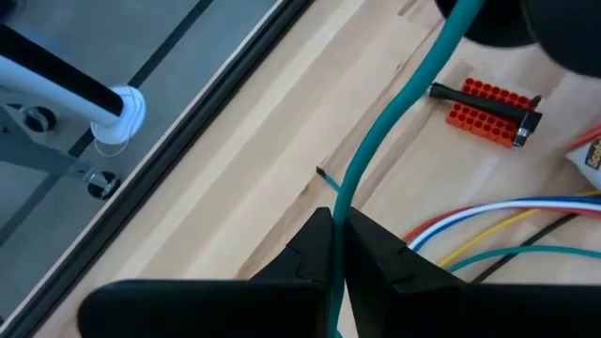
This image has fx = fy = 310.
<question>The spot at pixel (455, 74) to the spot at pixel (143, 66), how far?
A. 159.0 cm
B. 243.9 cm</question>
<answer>A</answer>
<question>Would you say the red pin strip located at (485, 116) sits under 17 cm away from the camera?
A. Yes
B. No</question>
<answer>B</answer>
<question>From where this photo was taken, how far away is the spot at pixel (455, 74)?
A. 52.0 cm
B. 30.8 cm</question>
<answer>B</answer>
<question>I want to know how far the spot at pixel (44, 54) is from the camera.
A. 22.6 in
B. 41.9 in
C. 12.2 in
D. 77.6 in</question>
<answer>B</answer>
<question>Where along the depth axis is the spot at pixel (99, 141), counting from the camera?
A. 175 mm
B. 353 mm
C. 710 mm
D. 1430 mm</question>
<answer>D</answer>
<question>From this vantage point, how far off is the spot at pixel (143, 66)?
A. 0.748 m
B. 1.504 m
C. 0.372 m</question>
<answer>B</answer>
